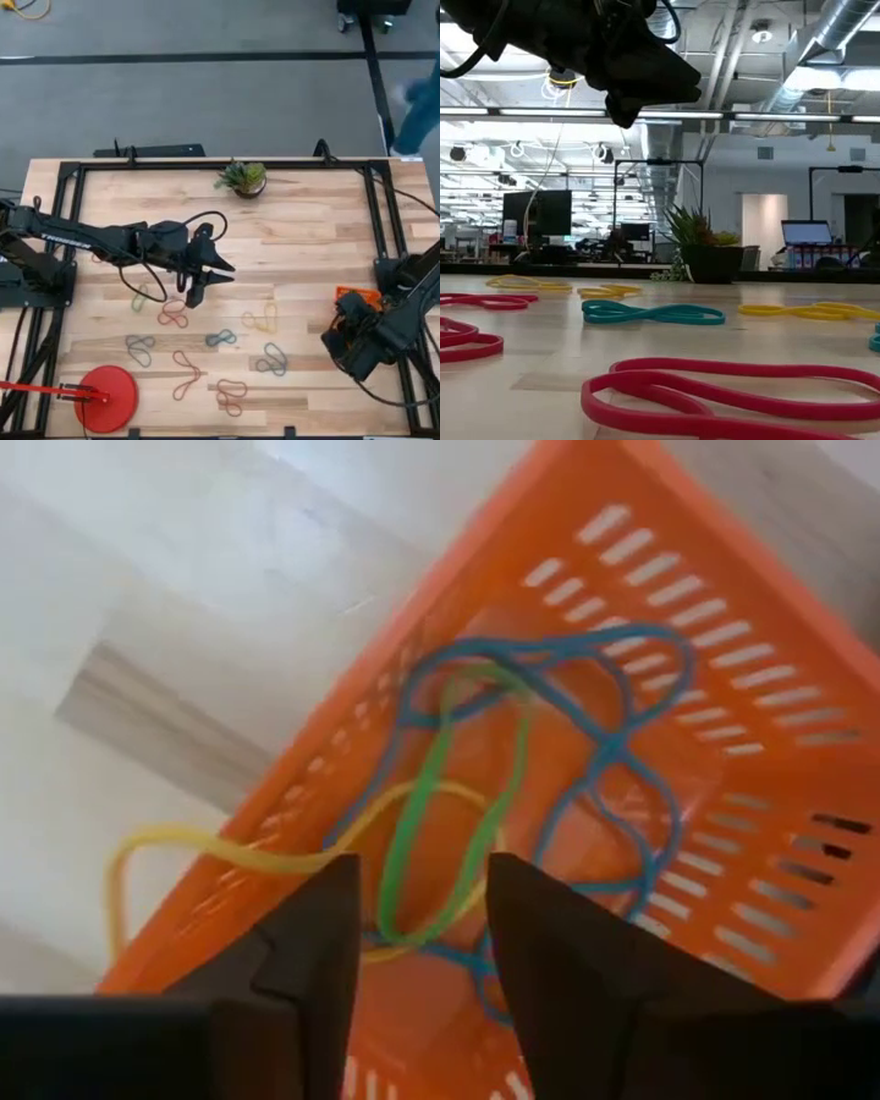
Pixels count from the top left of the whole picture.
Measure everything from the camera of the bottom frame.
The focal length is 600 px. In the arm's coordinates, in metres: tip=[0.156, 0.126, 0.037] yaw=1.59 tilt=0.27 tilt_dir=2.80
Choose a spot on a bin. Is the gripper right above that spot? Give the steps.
Bin: pixel (734, 788)
Going straight down, the gripper lands at: (389, 822)
Gap right in the image ≈ 0.095 m
Gap up in the image ≈ 0.008 m
Image right, in the arm's axes = (cos(yaw), sin(yaw)) = (cos(1.59), sin(1.59)) = (-0.019, 1.000)
Image up, in the arm's axes = (-sin(yaw), cos(yaw)) = (-1.000, -0.019)
Move = gap right × image right + gap up × image up = 0.095 × (-0.019, 1.000) + 0.008 × (-1.000, -0.019) = (-0.010, 0.095) m
Goal = tip + move = (0.156, 0.126) + (-0.010, 0.095) = (0.146, 0.221) m
Length of the move = √((-0.010)² + 0.095²) = 0.096 m
Lined up (within 0.02 m)? 0.096 ≥ 0.02, so no
